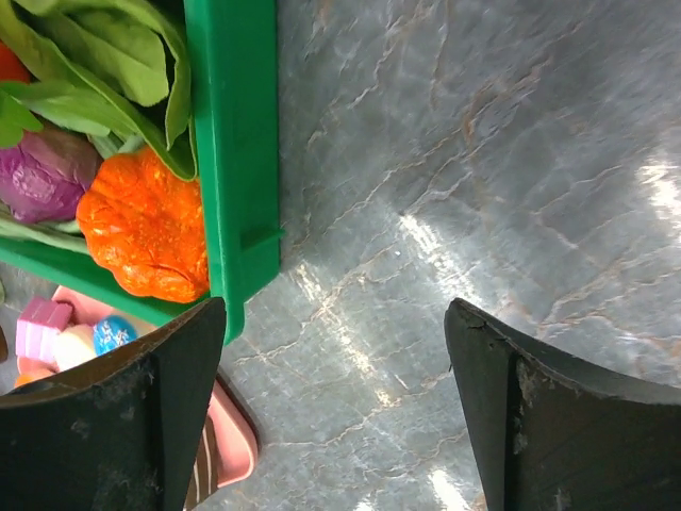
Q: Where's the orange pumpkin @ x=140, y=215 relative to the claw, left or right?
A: left
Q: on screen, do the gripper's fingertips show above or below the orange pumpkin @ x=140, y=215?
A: below
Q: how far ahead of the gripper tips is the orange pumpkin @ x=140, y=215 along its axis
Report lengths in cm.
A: 5.1
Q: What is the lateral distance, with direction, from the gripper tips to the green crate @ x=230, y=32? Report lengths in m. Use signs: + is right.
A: -0.039
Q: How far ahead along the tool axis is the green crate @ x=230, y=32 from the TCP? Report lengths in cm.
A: 8.8
